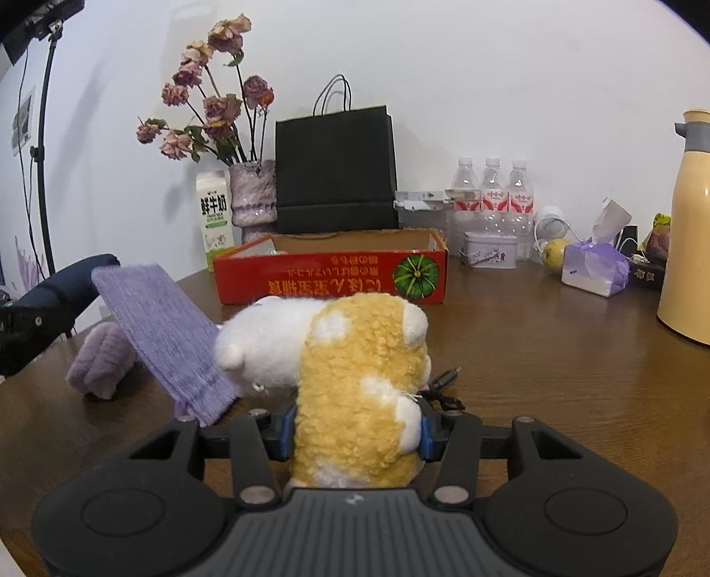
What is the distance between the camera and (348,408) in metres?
0.106

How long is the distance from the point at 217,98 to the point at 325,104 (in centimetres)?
26.9

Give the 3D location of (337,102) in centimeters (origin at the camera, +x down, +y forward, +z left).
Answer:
(-51.7, 66.1, 4.4)

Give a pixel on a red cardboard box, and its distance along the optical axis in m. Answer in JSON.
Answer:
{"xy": [333, 275], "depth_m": 0.425}

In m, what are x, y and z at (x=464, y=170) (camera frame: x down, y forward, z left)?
(-0.329, 0.642, -0.237)

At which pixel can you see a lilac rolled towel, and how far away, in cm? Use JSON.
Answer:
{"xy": [100, 365], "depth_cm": 23.4}

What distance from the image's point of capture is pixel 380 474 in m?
0.098

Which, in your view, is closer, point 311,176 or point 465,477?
point 465,477

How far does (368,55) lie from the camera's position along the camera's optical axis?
0.595 metres

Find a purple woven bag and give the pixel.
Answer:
(163, 337)

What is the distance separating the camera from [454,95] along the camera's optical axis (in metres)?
0.595

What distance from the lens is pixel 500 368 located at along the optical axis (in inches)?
10.58

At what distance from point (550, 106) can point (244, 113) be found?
73.8cm

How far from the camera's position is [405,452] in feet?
0.333

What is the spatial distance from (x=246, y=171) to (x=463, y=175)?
1.567ft

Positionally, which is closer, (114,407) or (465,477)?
(465,477)

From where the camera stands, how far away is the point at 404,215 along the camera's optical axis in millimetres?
646

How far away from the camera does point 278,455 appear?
9.2cm

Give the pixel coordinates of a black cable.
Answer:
(446, 378)

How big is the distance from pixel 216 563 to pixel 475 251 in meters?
0.635

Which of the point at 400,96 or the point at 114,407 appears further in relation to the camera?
the point at 400,96
